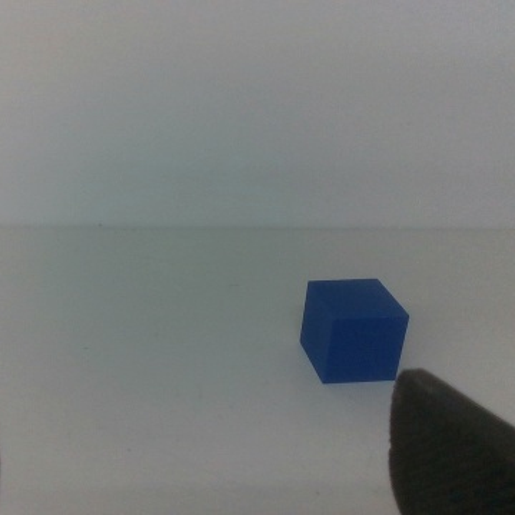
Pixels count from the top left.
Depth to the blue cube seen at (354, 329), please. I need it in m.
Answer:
0.412 m
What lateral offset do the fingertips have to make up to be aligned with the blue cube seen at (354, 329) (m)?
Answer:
right: 0.113 m
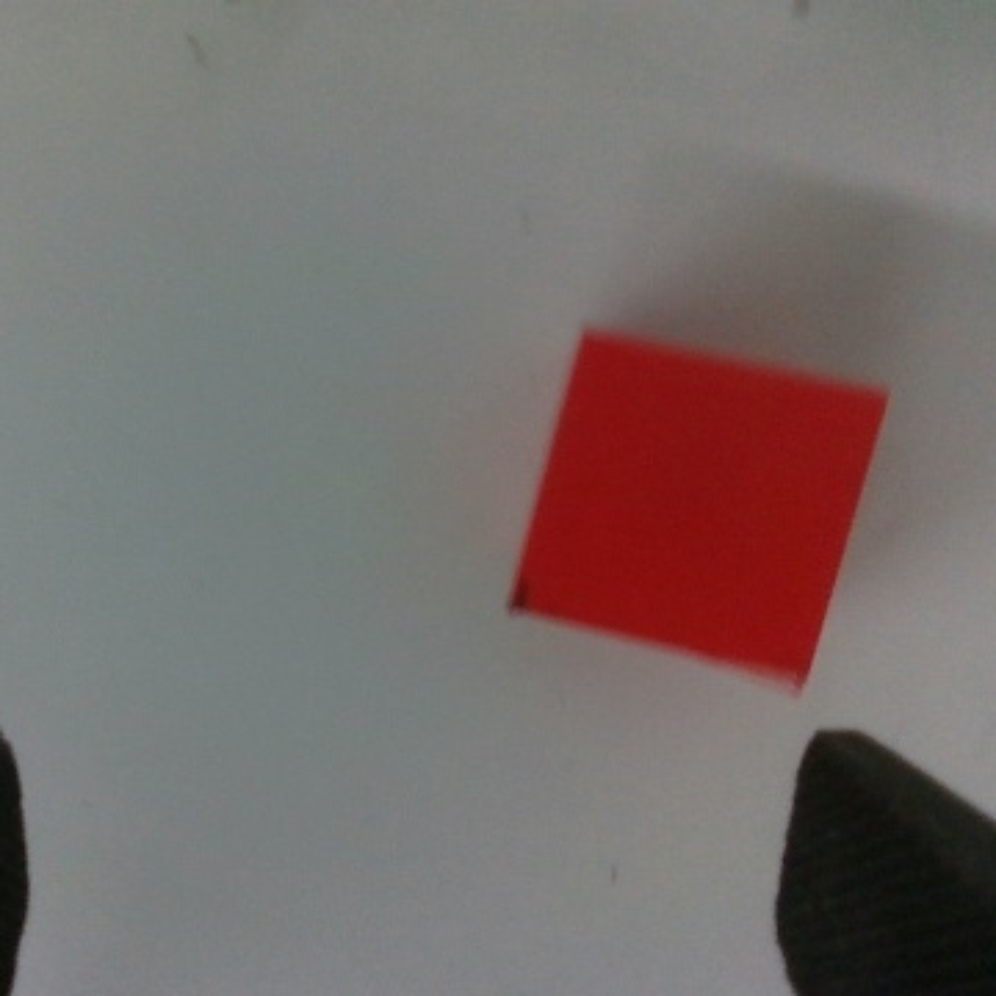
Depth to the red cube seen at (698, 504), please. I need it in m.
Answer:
0.199 m
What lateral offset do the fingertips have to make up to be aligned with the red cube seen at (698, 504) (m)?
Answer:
right: 0.051 m
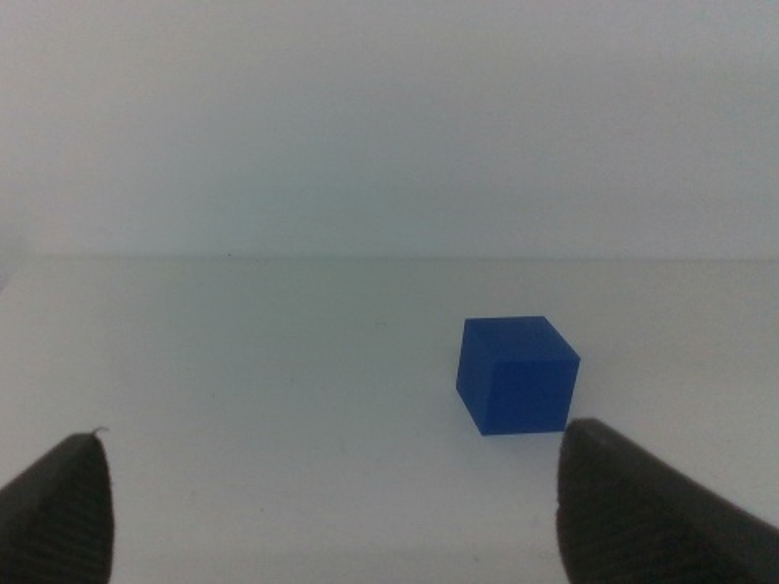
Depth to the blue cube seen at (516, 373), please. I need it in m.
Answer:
0.412 m
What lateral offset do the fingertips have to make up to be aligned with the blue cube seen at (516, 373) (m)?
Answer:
right: 0.113 m
